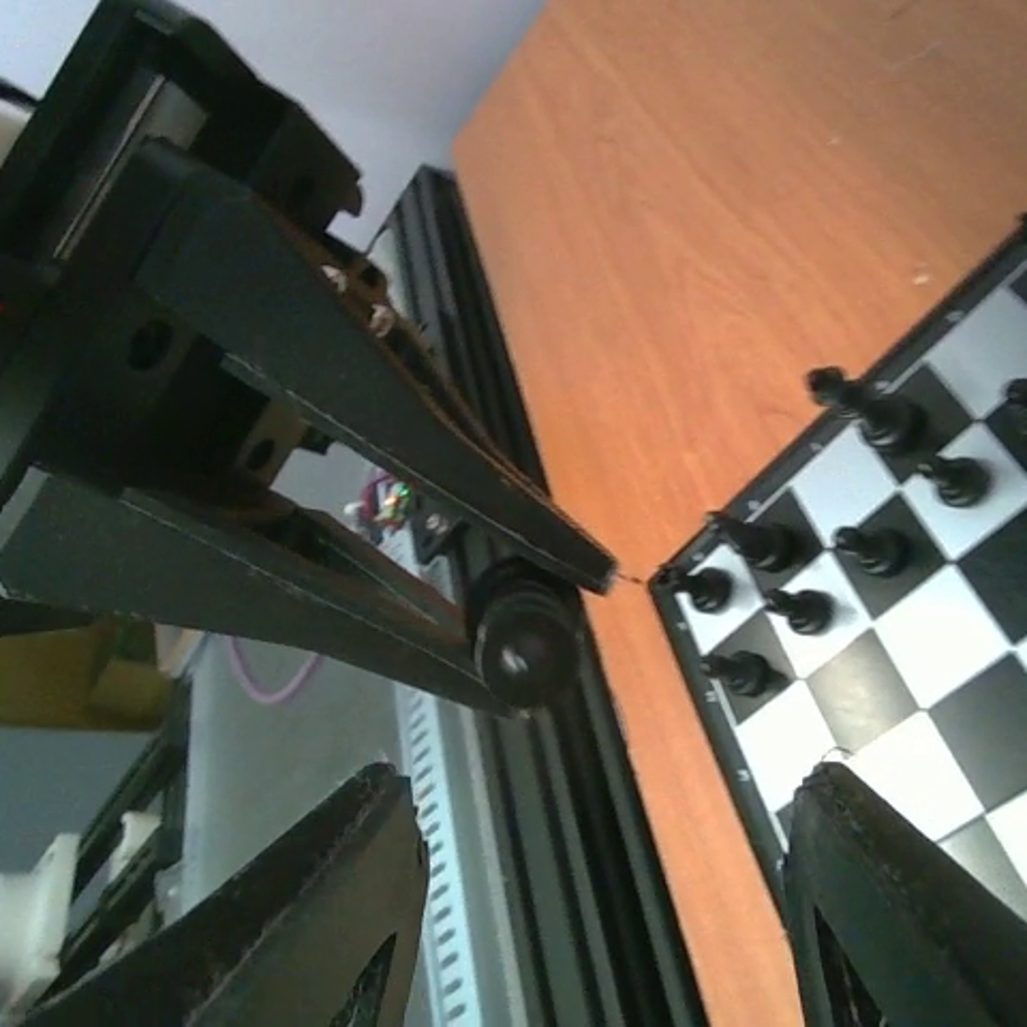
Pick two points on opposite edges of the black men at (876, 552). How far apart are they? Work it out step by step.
Physical size: about 2.4 cm
Opposite edges: (834, 550), (909, 555)
Size in the image = sqrt((909 - 834)^2 + (555 - 550)^2) = 75 px
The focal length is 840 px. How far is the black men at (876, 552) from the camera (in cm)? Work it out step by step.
Depth = focal length * physical size / size in the image = 840 * 2.4 / 75 = 26.9 cm
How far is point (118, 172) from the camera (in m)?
0.120
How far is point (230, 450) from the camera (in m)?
0.158
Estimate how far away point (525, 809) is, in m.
0.394
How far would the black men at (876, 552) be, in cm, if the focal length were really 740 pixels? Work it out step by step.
Depth = focal length * physical size / size in the image = 740 * 2.4 / 75 = 23.7 cm
